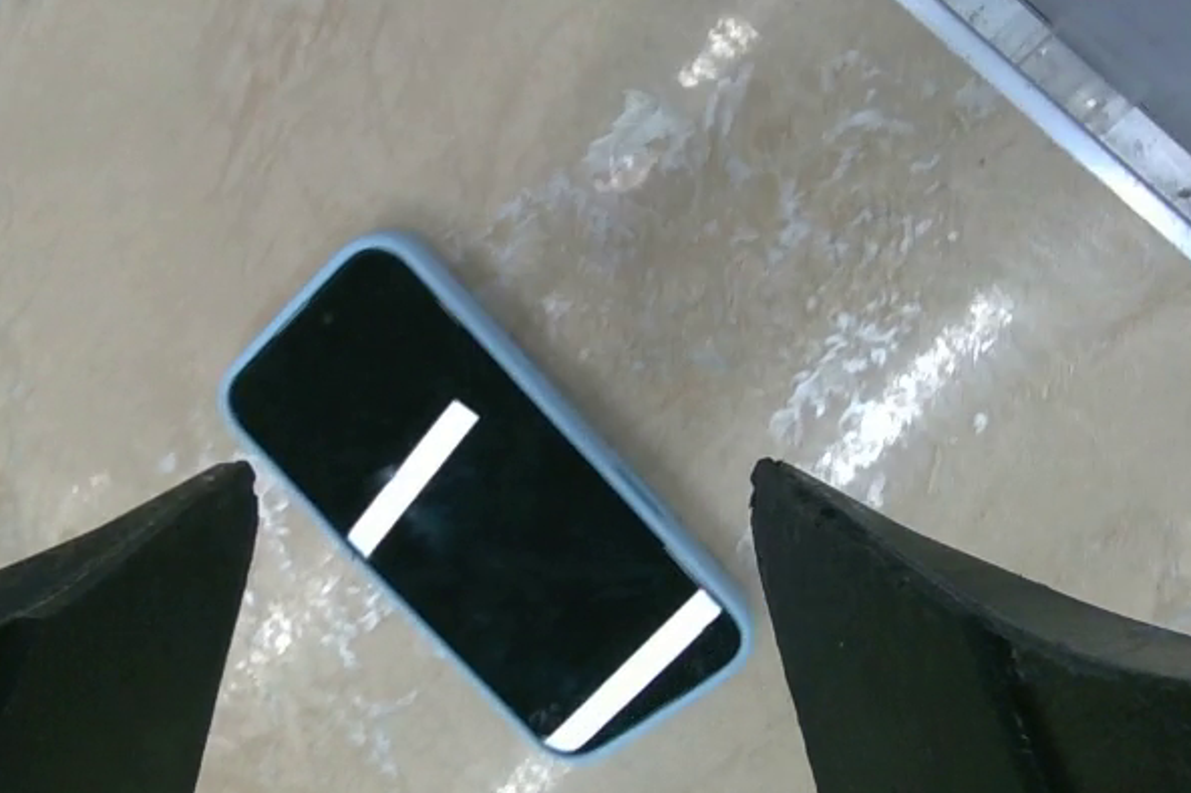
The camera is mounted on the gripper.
Sanity check: how long is the phone really? 5.9 inches
How far into the scene is the phone, counting from the camera? 9.0 inches
How far are the light blue case at [391, 242] and the phone at [391, 403] from each other? 1.7 inches
